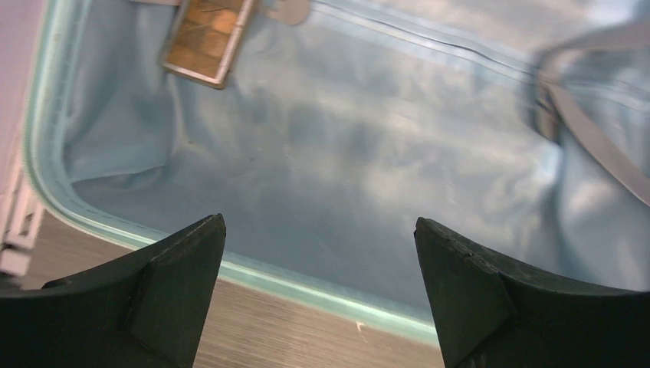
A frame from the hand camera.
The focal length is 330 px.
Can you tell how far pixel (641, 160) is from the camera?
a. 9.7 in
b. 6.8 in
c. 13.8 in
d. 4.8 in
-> a. 9.7 in
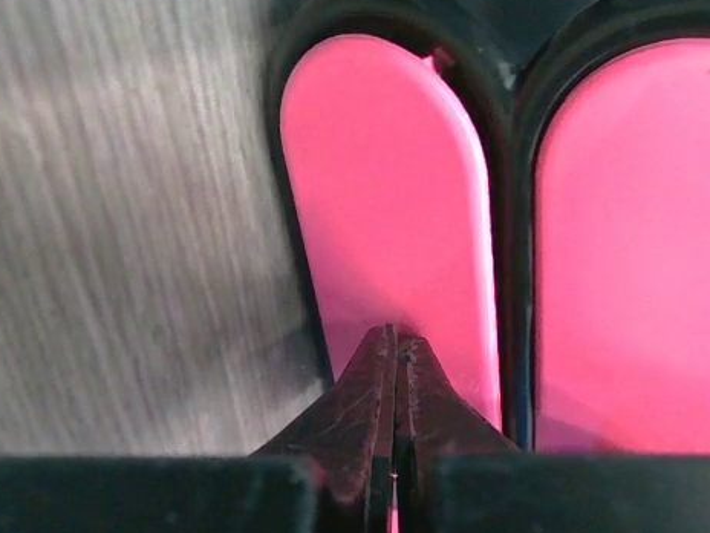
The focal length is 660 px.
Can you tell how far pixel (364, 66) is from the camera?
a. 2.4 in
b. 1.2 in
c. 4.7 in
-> c. 4.7 in
